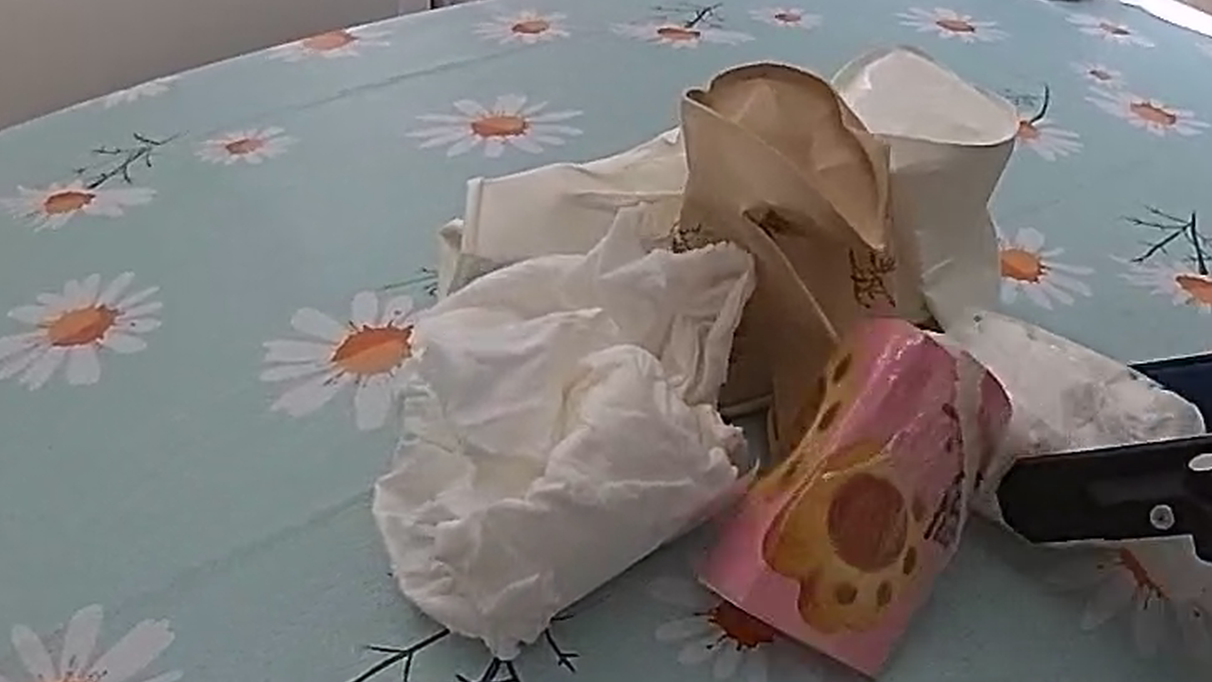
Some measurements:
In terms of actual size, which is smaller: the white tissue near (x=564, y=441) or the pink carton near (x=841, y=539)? the pink carton
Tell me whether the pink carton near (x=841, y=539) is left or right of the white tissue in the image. right
